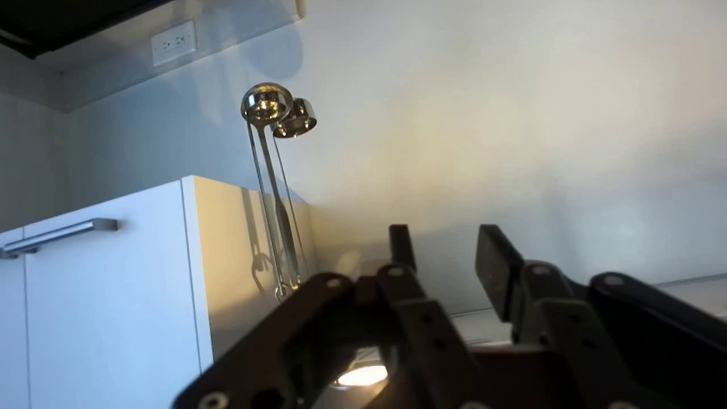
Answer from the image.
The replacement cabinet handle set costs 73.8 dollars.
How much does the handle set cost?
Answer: 73.8 dollars
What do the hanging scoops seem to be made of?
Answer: Shiny metal
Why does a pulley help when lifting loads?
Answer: It changes the direction of the pull, and several pulleys together can reduce the force needed.
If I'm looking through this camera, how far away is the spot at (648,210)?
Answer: 66.2 centimetres.
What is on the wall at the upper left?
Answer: A white electrical outlet
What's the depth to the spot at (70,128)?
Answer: 110.2 centimetres.
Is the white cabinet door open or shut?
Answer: Shut
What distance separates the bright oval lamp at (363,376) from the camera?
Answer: 35.0 centimetres.
